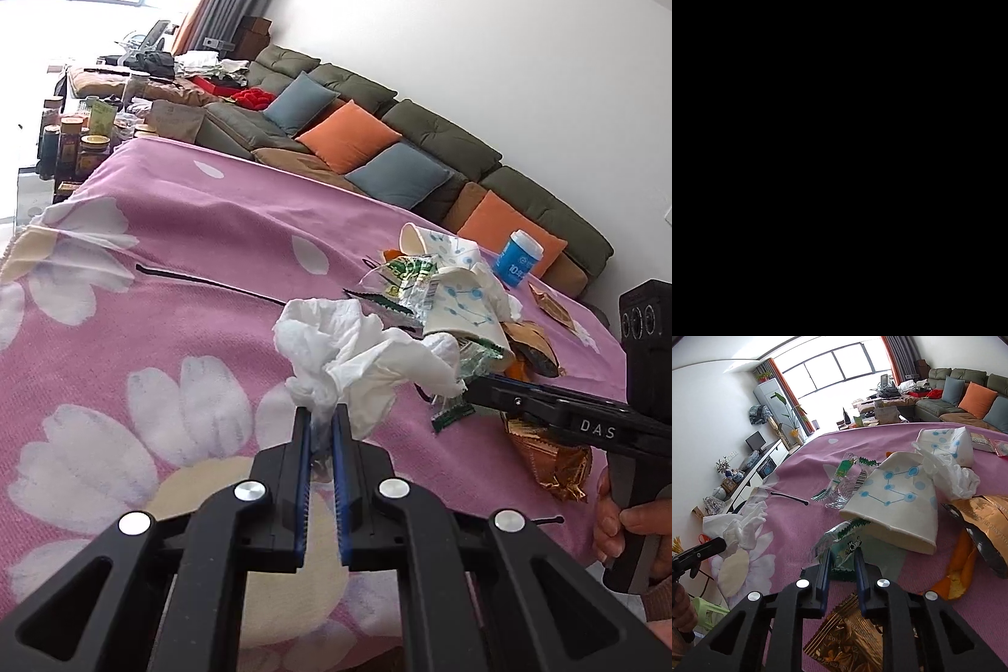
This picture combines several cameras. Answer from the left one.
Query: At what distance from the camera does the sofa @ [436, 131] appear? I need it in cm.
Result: ~167.8 cm
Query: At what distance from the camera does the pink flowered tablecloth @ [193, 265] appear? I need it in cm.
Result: ~20.7 cm
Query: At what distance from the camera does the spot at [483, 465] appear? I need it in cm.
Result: ~20.2 cm
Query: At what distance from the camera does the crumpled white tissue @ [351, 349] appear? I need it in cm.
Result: ~13.4 cm
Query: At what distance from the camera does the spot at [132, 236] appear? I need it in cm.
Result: ~19.6 cm
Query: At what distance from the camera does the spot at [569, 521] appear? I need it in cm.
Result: ~20.1 cm
